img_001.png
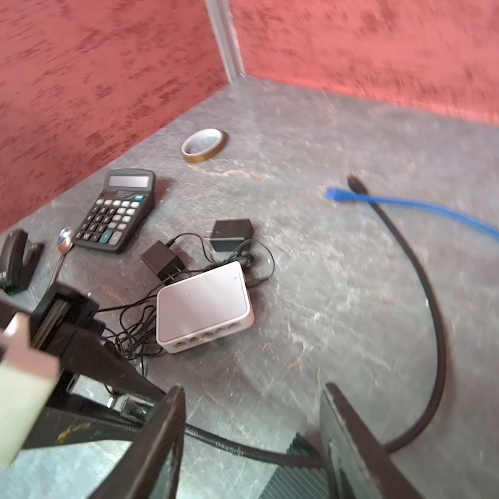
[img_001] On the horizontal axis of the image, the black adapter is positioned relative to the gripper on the left.
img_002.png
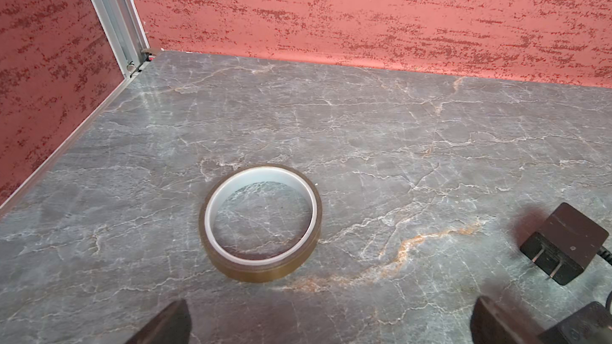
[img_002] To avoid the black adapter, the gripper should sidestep left.
